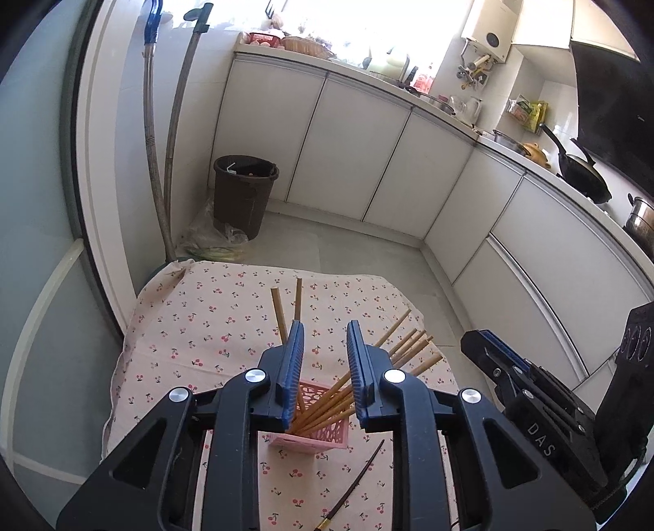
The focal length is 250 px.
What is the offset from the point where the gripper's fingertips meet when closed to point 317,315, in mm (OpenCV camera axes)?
(-17, 59, 346)

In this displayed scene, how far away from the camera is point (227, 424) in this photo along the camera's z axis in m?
0.055

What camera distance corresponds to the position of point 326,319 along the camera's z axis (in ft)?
1.569

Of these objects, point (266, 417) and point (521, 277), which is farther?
point (521, 277)

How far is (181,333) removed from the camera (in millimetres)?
356

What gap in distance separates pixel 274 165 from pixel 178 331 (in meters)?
0.802

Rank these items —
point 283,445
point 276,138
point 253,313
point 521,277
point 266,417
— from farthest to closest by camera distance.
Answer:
point 276,138 > point 521,277 > point 253,313 > point 283,445 > point 266,417

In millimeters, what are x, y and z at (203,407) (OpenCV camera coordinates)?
(-40, 45, 65)

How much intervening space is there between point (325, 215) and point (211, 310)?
93.6cm

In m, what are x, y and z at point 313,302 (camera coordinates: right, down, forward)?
(-0.027, 0.070, 0.503)

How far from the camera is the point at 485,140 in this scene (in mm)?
929

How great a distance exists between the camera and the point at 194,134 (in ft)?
2.318

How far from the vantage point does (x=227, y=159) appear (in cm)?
89.7

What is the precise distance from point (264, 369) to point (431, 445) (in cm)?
5.9

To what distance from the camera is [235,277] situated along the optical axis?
48.7 centimetres

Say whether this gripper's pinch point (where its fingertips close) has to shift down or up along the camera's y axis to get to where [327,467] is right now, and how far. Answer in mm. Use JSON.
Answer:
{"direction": "down", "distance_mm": 244}

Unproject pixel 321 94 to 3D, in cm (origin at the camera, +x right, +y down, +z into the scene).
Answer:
(-2.2, -71.0, 86.6)

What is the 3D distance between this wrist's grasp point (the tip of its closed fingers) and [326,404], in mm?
165

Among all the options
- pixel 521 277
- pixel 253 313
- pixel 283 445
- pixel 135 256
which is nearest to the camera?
pixel 283 445

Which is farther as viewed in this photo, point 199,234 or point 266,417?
point 199,234

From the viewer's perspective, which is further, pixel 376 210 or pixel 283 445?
pixel 376 210

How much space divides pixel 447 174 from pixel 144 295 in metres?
1.336

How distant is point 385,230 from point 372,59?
3.471 ft

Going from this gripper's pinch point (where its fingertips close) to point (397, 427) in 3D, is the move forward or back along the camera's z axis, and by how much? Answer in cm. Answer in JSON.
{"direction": "back", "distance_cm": 6.5}

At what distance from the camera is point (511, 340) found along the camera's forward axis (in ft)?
2.355

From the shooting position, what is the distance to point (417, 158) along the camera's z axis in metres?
1.078

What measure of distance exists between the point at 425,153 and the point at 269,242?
2.771 feet
